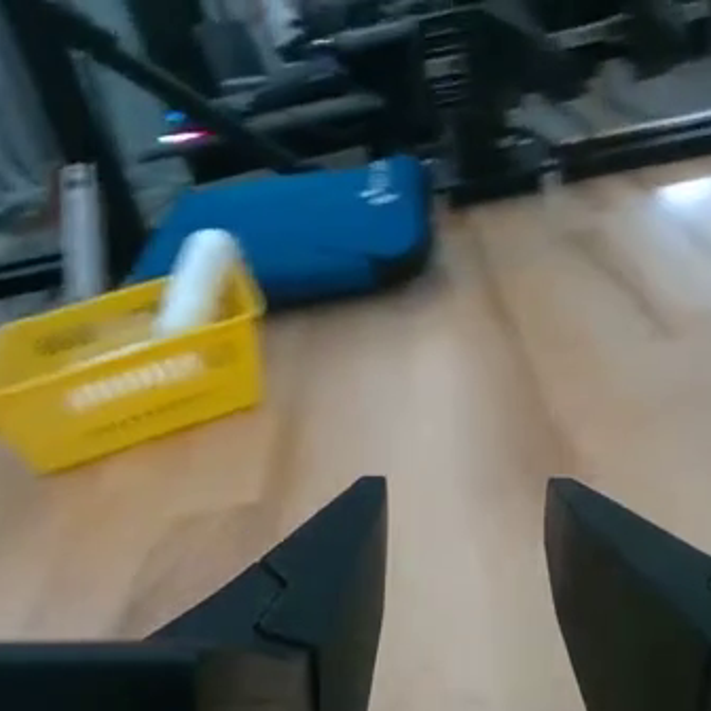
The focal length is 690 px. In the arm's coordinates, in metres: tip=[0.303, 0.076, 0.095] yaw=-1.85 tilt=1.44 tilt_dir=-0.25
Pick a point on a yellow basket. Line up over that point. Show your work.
Yellow basket: at (123, 362)
Going straight down, the gripper lands: below the picture
Gap right in the picture ≈ -0.171 m
Gap up in the picture ≈ 0.224 m
Picture right, in the arm's axes = (cos(yaw), sin(yaw)) = (cos(-1.85), sin(-1.85)) = (-0.276, -0.961)
Picture up, in the arm's axes = (-sin(yaw), cos(yaw)) = (0.961, -0.276)
Move = gap right × picture right + gap up × picture up = -0.171 × (-0.276, -0.961) + 0.224 × (0.961, -0.276) = (0.262, 0.103) m
New position = tip + move = (0.303, 0.076) + (0.262, 0.103) = (0.565, 0.179) m
Distance to move = √(0.262² + 0.103²) = 0.282 m
Lined up before the move (within 0.02 m)? 0.282 ≥ 0.02, so no
